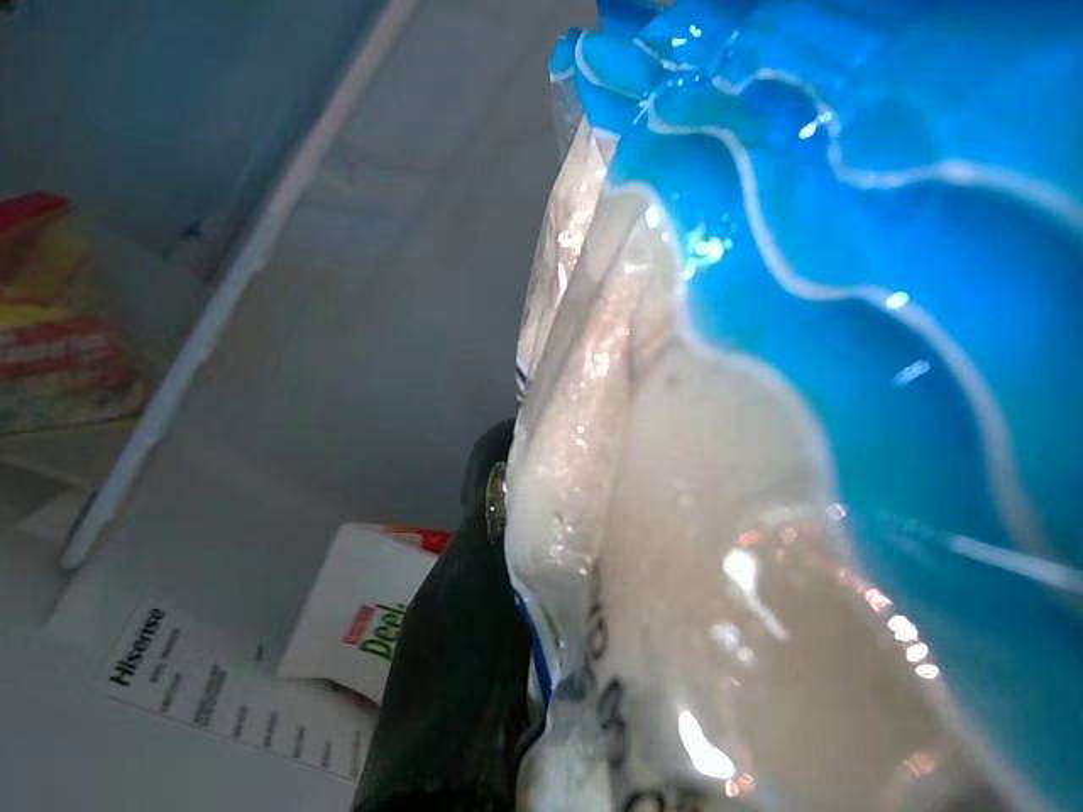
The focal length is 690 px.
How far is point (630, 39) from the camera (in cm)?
8.2
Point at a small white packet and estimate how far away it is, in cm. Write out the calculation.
Pixel: (369, 576)
Endpoints: (331, 679), (395, 527)
Span in pixels = √((395 − 331)² + (679 − 527)²) = 165 px
Real span ≈ 5.5 cm
Depth = focal length × real span / span in pixels = 690 × 5.5 / 165 = 23.0 cm
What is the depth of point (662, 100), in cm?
7.4
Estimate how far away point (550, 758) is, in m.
0.06
